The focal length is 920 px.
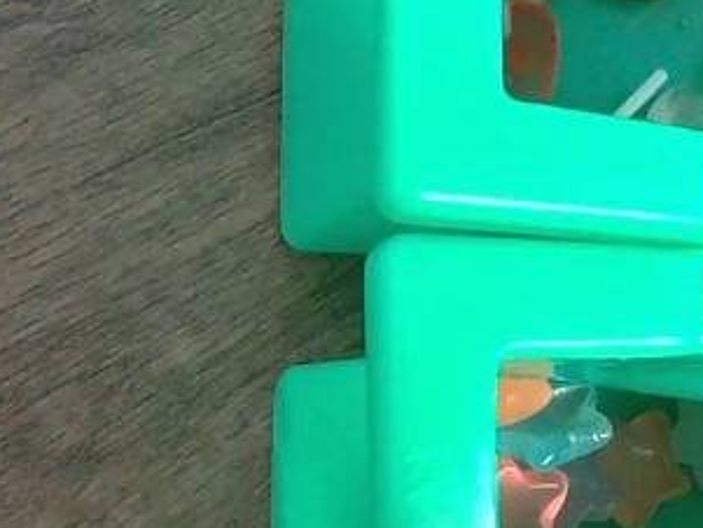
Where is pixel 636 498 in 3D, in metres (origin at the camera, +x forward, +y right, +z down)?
(0.159, 0.051, 0.042)

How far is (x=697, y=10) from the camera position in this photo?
0.597ft

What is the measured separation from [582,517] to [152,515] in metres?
0.071

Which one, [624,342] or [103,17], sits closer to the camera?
[624,342]

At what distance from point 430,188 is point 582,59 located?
106mm

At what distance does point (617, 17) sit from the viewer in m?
0.176

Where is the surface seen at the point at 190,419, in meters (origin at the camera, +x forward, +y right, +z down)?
(0.144, -0.025, 0.024)

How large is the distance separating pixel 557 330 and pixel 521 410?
2.67 inches

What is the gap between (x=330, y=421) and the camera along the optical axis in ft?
0.419

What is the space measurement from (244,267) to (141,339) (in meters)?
0.020

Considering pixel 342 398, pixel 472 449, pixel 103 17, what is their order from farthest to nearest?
pixel 103 17 → pixel 342 398 → pixel 472 449

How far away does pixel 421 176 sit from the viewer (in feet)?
0.254

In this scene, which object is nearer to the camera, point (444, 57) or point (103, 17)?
point (444, 57)

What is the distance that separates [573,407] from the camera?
0.152 m

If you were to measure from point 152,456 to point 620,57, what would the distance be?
112 mm

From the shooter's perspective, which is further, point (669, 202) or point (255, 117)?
point (255, 117)

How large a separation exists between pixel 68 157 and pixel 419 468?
87mm

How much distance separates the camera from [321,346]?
0.499 feet

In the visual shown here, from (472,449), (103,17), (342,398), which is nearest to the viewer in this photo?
(472,449)

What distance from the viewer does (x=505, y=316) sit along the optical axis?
8.0 centimetres

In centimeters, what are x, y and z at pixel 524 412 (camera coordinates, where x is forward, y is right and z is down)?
(14.7, 2.8, 2.4)

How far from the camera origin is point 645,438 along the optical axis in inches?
6.37

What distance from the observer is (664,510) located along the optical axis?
0.530 ft
